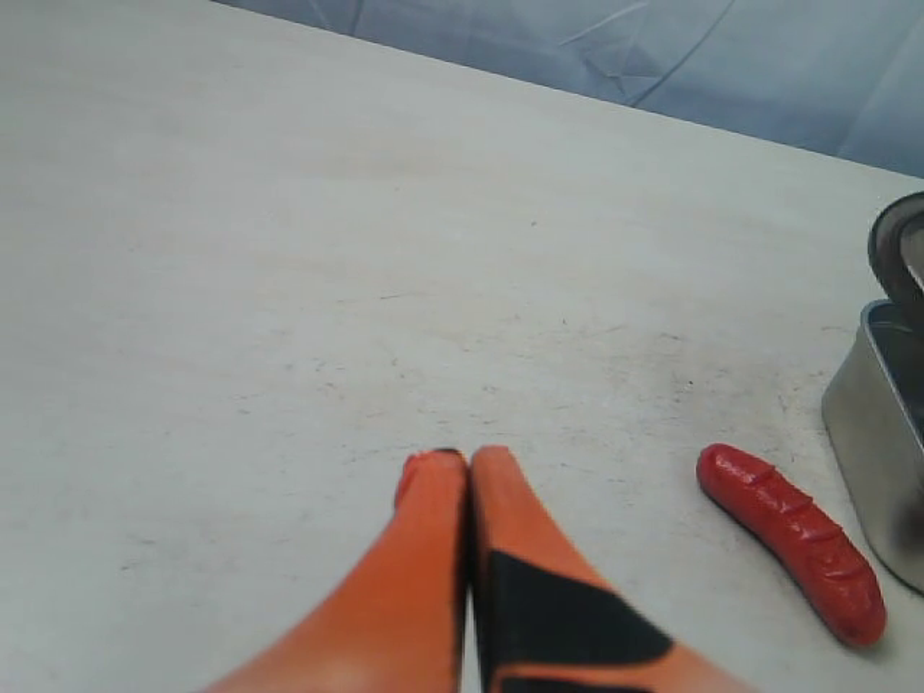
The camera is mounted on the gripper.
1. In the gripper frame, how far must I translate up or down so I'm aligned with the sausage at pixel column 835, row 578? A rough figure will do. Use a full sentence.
The up/down offset of the sausage at pixel column 835, row 578 from the tool axis, in the gripper's frame, is 13 centimeters down.
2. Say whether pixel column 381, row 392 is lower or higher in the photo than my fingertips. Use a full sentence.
Pixel column 381, row 392 is higher in the photo.
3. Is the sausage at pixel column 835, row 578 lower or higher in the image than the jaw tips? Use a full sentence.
The sausage at pixel column 835, row 578 is lower in the image.
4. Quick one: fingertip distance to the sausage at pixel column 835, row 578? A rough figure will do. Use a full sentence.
The separation between the fingertips and the sausage at pixel column 835, row 578 measures 23 centimeters.
